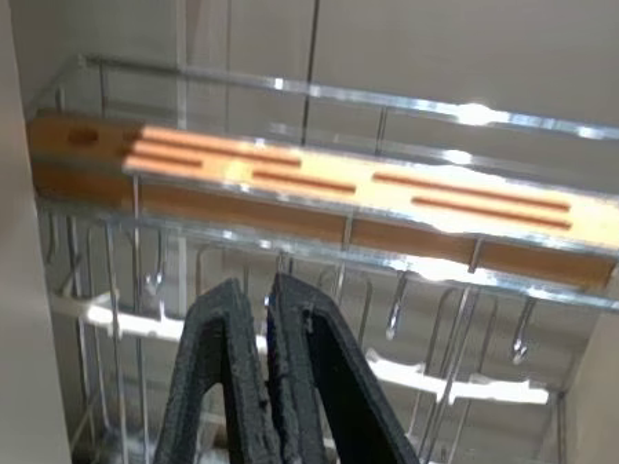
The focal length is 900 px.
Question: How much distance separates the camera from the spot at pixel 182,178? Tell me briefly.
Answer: It's about 20.8 inches away.

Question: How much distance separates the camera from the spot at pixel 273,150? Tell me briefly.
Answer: It's about 21.9 inches away.

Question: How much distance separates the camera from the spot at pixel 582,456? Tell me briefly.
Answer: It's about 20.8 inches away.

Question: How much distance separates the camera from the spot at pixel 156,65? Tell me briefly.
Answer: It's about 25.7 inches away.

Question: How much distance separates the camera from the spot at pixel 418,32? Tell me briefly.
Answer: It's about 26.8 inches away.

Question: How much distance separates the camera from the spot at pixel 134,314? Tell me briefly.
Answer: It's about 21.9 inches away.

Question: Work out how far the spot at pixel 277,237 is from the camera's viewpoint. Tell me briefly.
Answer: The camera is 21.6 inches from the spot at pixel 277,237.

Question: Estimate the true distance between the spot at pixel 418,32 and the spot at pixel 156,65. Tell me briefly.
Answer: That's roughly 7.5 inches.

